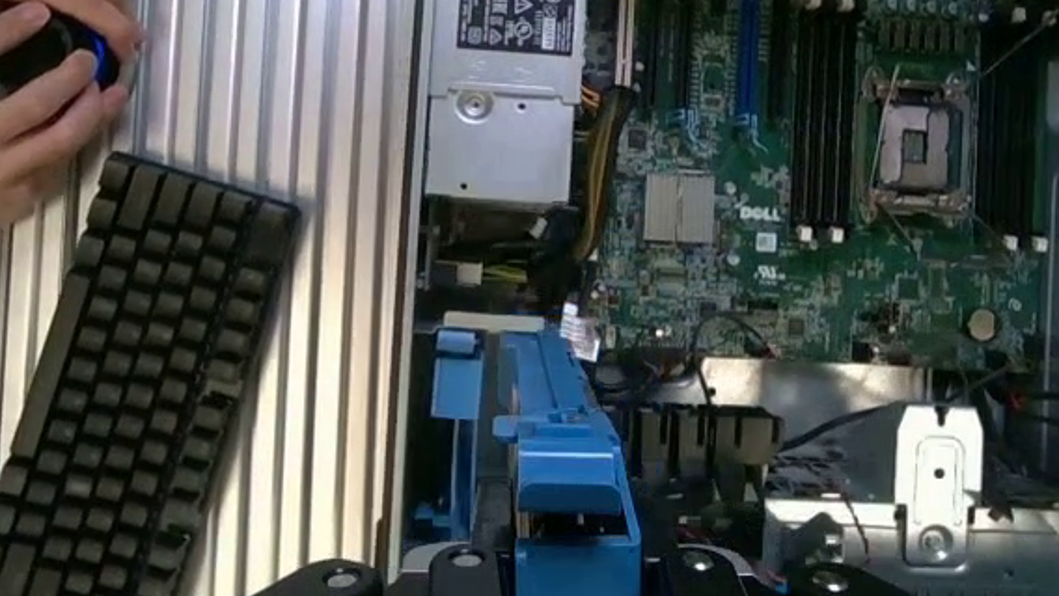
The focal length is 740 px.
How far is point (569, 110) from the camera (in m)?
0.321
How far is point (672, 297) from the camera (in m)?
0.468
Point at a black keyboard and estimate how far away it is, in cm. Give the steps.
Position in the image: (116, 395)
Opposite edges: (26, 399), (217, 463)
Size in pixels = √((217 - 26)² + (463 - 399)²) = 201 px
Actual size ≈ 12.0 cm
Distance from the camera = focal length · actual size / size in pixels = 740 · 12.0 / 201 = 44.2 cm
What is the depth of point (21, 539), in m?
0.439
